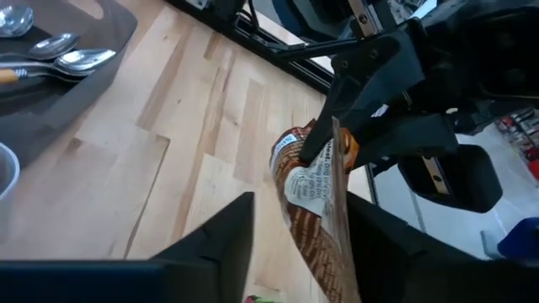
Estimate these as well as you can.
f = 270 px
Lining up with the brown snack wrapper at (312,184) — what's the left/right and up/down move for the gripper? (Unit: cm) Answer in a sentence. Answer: To line the gripper up with the brown snack wrapper at (312,184), it should move 0.5 cm to the right and 0.9 cm up.
